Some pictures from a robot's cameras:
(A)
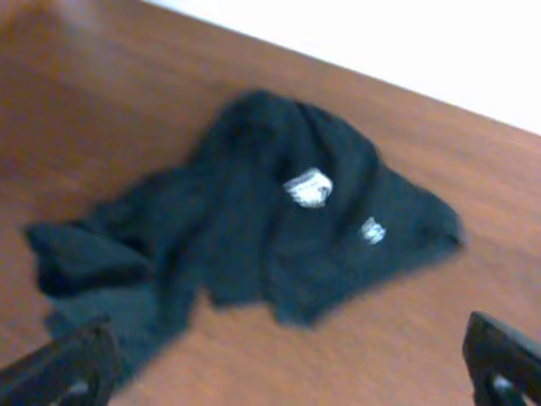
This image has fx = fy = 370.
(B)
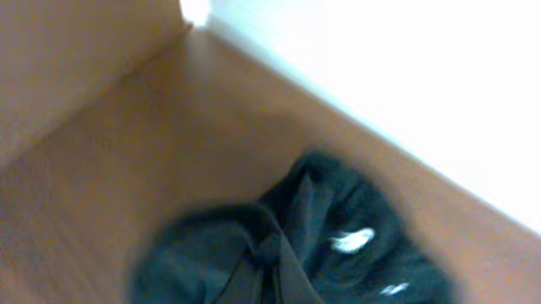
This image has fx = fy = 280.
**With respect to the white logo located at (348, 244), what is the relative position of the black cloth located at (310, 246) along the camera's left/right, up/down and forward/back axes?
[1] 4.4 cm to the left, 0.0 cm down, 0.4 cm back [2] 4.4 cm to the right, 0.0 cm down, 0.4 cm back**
1

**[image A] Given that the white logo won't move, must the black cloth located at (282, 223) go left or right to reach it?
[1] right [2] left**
1

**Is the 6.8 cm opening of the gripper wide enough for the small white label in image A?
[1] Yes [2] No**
1

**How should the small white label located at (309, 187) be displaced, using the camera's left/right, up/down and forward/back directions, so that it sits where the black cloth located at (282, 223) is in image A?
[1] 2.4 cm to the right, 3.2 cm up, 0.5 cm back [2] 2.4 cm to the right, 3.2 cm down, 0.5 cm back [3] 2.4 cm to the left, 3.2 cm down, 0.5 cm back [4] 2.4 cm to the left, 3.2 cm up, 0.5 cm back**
3

